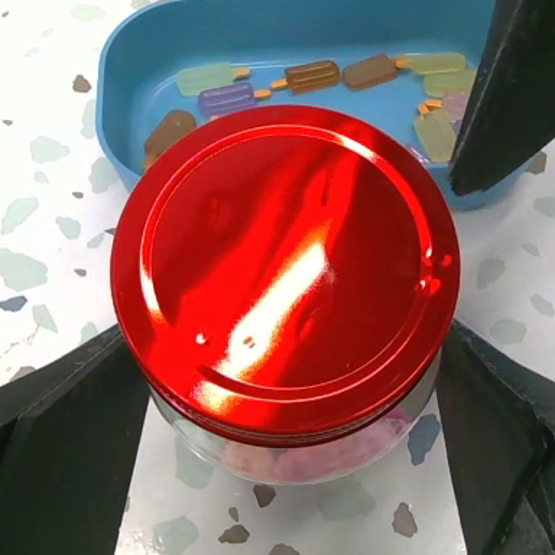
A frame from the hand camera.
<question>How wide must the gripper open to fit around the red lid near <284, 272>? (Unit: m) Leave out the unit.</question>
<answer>0.061</answer>
